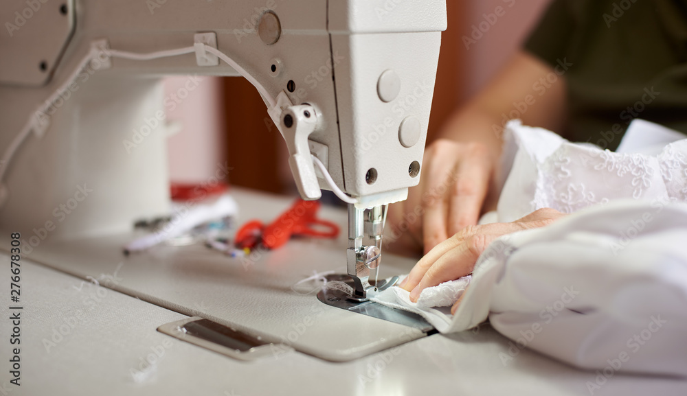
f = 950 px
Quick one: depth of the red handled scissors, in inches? 37.2 in.
